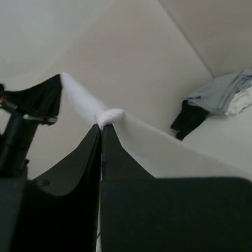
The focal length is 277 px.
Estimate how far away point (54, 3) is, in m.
0.997
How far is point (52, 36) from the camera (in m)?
0.998
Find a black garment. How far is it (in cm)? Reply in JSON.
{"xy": [187, 121], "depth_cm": 107.7}
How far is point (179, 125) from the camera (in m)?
1.096
